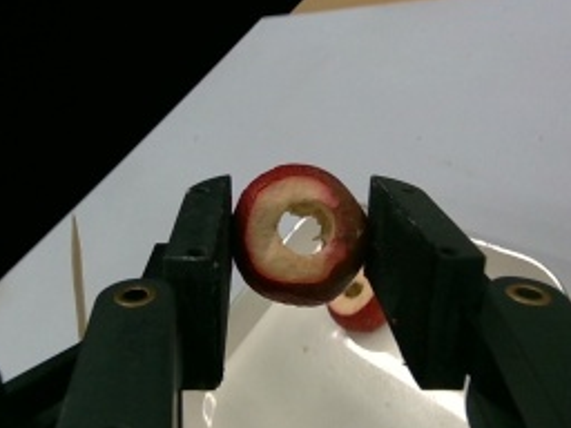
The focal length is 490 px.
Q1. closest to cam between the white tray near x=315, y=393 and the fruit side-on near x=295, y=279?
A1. The fruit side-on.

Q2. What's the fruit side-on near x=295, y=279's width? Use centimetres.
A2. Roughly 2.5 centimetres.

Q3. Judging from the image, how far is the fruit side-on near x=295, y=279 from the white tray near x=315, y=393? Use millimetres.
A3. Roughly 154 millimetres.

